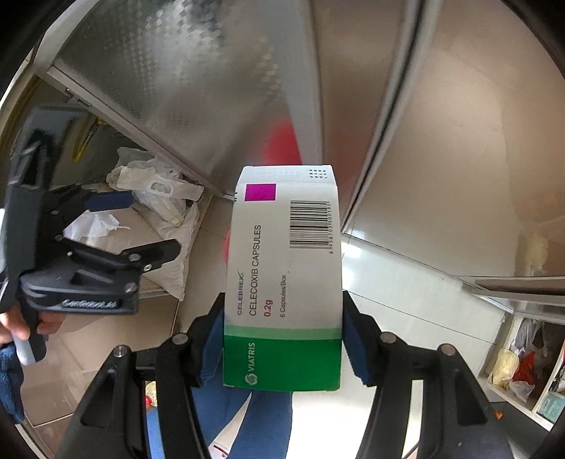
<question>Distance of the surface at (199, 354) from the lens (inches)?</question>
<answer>approximately 2.6 inches</answer>
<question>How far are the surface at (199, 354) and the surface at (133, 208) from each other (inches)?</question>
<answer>approximately 20.5 inches</answer>
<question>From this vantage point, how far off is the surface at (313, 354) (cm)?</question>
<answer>approximately 8.4 centimeters</answer>
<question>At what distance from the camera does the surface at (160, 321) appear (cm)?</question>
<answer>approximately 54.5 centimeters</answer>
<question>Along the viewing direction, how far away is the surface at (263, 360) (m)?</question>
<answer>approximately 0.084 meters</answer>
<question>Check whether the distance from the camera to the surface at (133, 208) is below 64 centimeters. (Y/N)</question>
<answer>Y</answer>
